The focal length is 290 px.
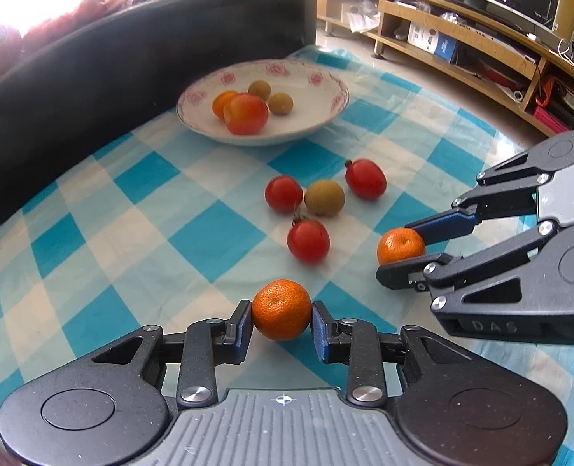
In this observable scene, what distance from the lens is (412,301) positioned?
0.172 m

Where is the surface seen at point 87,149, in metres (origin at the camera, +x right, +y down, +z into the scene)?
(-0.228, -0.098, 0.267)

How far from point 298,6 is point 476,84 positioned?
0.813 meters

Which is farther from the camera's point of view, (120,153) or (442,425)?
(120,153)

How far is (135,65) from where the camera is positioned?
25.3 centimetres

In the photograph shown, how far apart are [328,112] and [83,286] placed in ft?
0.873

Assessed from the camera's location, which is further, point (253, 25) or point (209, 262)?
point (253, 25)

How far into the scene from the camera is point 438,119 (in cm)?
28.6

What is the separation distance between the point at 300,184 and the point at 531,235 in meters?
0.176

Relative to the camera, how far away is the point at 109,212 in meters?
0.218

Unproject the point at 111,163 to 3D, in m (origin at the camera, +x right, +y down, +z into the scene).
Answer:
(-0.184, -0.074, 0.259)

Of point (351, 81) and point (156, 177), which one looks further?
point (351, 81)

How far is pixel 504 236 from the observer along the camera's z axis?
0.651 ft

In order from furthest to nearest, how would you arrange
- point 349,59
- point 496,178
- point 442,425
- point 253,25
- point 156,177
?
point 349,59, point 253,25, point 156,177, point 496,178, point 442,425

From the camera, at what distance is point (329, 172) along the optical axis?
241 millimetres

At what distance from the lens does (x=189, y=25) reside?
0.260 meters

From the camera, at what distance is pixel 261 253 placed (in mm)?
195

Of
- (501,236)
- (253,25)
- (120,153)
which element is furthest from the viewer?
(253,25)

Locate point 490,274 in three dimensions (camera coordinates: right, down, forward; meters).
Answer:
(0.084, 0.017, 0.098)

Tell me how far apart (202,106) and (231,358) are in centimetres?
27.1

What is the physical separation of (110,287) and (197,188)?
0.107 meters

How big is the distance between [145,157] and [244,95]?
0.117 metres

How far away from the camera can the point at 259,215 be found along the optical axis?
0.215 meters
